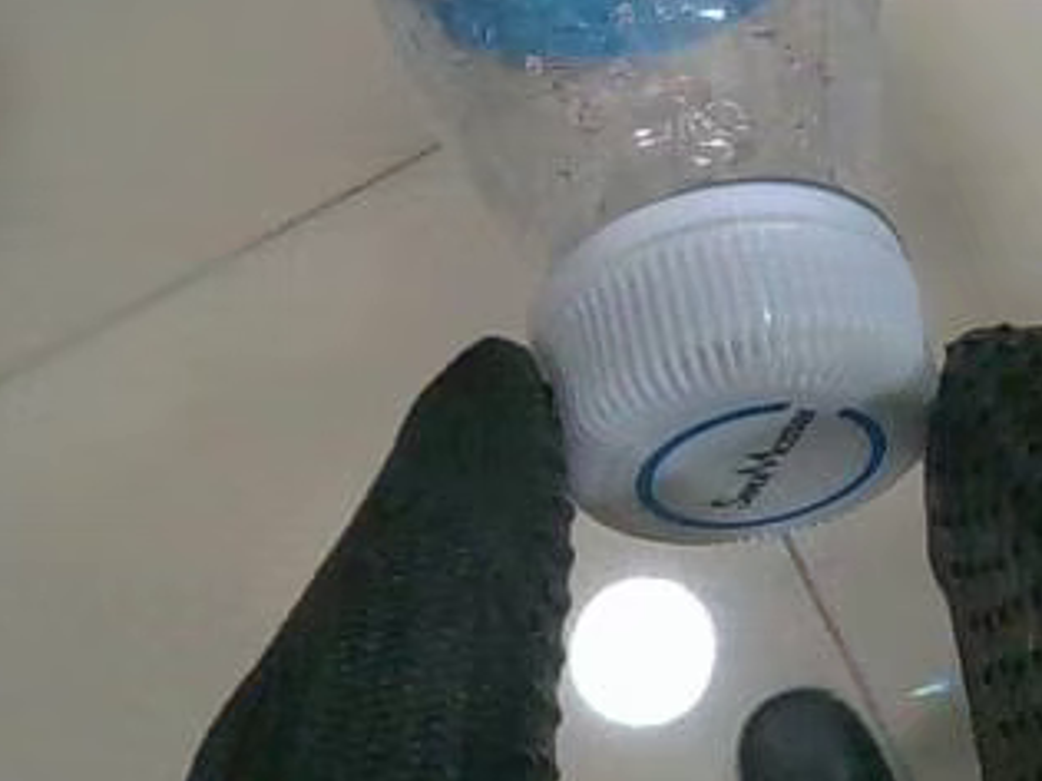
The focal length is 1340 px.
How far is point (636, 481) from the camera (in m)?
0.098
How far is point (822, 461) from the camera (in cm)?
9.8
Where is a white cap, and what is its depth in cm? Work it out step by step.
Pixel: (732, 339)
Endpoints: (562, 407), (920, 313)
Span in the image = sqrt((920 - 562)^2 + (407 - 313)^2) = 370 px
Real span ≈ 2.6 cm
Distance = focal length * real span / span in the image = 1340 * 2.6 / 370 = 9.4 cm
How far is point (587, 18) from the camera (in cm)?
11.0
